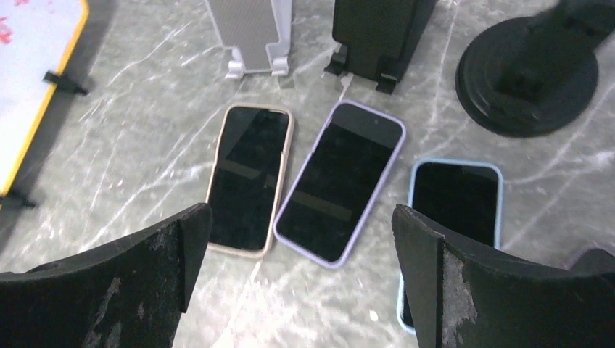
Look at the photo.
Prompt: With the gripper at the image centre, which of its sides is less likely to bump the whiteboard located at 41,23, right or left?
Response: right

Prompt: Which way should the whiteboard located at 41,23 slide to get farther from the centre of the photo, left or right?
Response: left

